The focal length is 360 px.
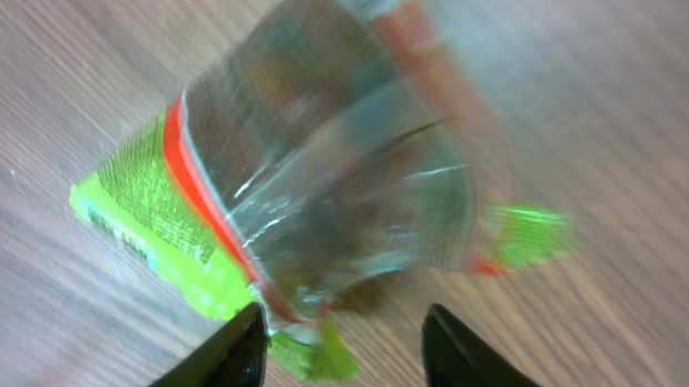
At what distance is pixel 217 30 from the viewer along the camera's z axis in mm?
143

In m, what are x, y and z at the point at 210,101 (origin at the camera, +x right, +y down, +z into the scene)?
(-0.056, -0.038, 0.150)

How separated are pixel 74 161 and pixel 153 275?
6.5cm

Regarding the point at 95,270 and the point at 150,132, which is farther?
the point at 95,270

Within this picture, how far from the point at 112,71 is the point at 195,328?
5.15 inches

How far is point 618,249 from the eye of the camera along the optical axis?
0.534 feet

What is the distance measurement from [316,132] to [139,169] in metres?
0.083

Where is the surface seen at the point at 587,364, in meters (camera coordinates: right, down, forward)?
(0.124, 0.087, 0.183)

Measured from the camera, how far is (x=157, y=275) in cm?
18.1

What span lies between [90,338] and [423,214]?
0.629 ft

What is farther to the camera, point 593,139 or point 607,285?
point 607,285

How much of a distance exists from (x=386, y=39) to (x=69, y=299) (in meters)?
0.206

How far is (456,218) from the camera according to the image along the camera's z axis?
6.36 inches

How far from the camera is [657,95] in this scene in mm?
142

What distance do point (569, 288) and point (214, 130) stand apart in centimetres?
17.7

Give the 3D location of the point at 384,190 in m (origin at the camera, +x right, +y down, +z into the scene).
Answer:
(0.017, -0.001, 0.156)

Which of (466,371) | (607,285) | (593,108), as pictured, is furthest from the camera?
(607,285)

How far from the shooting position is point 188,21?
143 mm

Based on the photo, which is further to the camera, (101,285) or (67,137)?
(101,285)

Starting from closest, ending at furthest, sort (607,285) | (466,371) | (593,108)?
(466,371) → (593,108) → (607,285)

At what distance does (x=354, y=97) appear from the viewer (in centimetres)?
14.7

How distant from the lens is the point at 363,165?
15.2cm

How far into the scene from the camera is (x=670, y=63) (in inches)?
5.42
